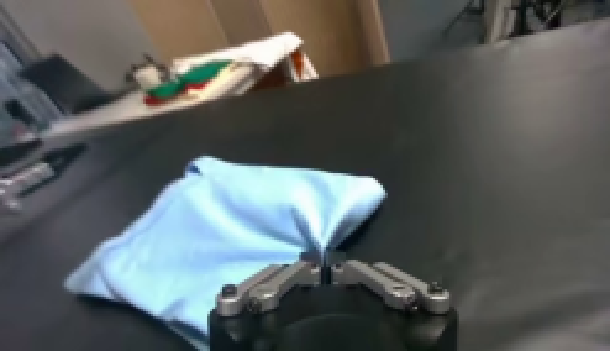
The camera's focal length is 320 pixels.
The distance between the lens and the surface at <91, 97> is 1.300 metres.
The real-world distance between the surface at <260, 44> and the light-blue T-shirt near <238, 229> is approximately 1.036 metres.
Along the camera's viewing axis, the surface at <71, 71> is 1.232 metres out.
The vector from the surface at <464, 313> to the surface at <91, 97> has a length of 1.553 metres.
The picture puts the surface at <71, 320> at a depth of 0.312 metres.
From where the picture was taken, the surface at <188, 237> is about 0.280 metres away.
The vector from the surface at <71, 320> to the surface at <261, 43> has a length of 1.065 metres.
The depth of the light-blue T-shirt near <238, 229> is 0.267 metres.
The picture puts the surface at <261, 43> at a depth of 1.155 metres.
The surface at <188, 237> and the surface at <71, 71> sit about 1.353 metres from each other.
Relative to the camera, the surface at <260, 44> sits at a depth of 1.144 metres.
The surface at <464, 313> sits 0.184 metres from the camera.
